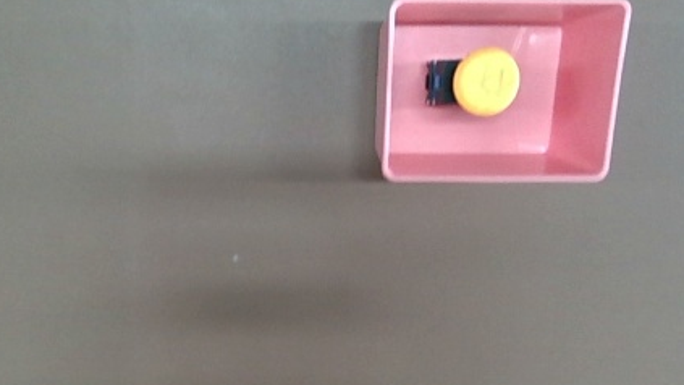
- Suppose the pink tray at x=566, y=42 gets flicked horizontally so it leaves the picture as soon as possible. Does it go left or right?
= right
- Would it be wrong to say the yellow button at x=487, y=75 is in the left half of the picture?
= yes
